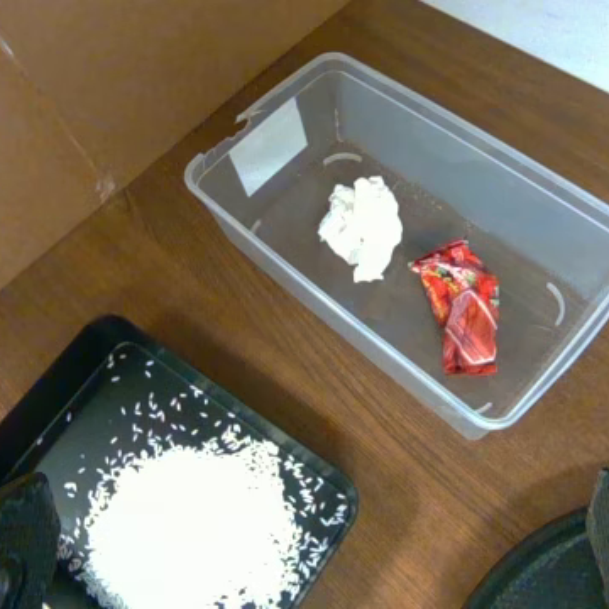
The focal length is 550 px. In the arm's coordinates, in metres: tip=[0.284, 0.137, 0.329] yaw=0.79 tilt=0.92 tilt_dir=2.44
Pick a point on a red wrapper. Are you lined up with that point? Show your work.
Red wrapper: pixel (459, 281)
Where the gripper would land, going straight down: (375, 560)
Gap right in the picture: about 0.073 m
Gap up in the picture: about 0.203 m
Picture right, in the arm's axes = (cos(yaw), sin(yaw)) = (cos(0.79), sin(0.79)) = (0.704, 0.710)
Picture up, in the arm's axes = (-sin(yaw), cos(yaw)) = (-0.710, 0.704)
Move = gap right * picture right + gap up * picture up = 0.073 * (0.704, 0.710) + 0.203 * (-0.710, 0.704) = (-0.093, 0.195) m
Target = tip + move = (0.284, 0.137) + (-0.093, 0.195) = (0.191, 0.332) m
Length of the move = sqrt((-0.093)^2 + 0.195^2) = 0.216 m
Lined up (within 0.02 m)? 0.216 >= 0.02, so no
